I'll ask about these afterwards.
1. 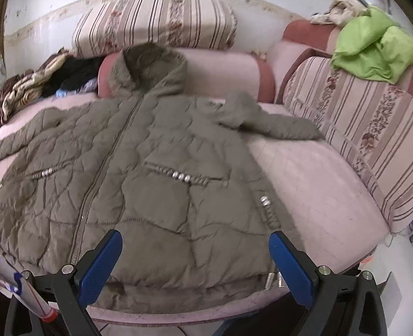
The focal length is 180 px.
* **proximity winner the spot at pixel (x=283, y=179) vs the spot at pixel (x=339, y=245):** The spot at pixel (x=339, y=245).
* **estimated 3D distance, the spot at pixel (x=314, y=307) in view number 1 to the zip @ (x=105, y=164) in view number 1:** 30.5 cm.
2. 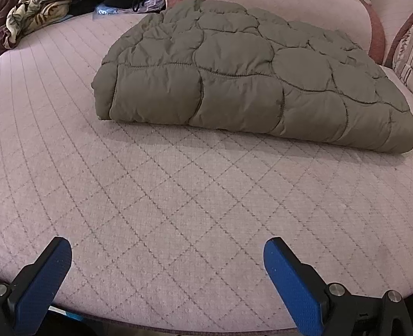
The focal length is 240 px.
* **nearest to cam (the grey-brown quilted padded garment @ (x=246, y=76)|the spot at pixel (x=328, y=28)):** The grey-brown quilted padded garment @ (x=246, y=76).
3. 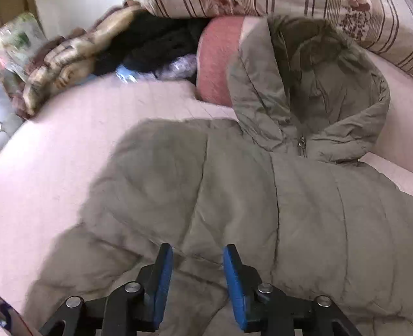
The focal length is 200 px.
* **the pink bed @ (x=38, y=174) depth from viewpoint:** 29.5 cm.
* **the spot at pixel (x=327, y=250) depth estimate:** 18.3 cm.
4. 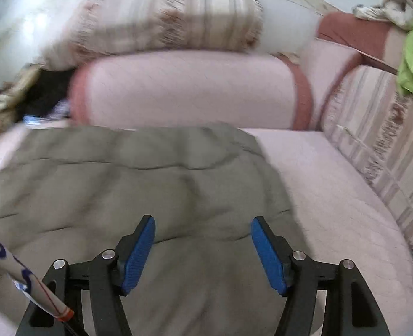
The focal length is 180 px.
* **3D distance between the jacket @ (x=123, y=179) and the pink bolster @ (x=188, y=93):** 34.9 cm.
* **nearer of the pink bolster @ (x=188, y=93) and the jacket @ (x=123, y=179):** The jacket.
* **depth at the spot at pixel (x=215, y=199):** 18.3 cm.
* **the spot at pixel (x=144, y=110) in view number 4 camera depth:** 46.1 cm.
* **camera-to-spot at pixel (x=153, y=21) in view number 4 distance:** 36.8 cm.
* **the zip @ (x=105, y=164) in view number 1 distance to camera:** 26.0 cm.
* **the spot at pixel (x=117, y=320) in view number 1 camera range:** 12.9 cm.
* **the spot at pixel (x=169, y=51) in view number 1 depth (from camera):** 56.0 cm.
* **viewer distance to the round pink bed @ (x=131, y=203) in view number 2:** 22.4 cm.
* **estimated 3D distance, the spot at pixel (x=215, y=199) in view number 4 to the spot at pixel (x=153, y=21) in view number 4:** 49.8 cm.
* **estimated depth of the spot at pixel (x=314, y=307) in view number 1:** 4.1 cm.
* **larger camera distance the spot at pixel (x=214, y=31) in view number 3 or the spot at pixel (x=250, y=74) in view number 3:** The spot at pixel (x=214, y=31) in view number 3.
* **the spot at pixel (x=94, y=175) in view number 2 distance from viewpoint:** 23.8 cm.
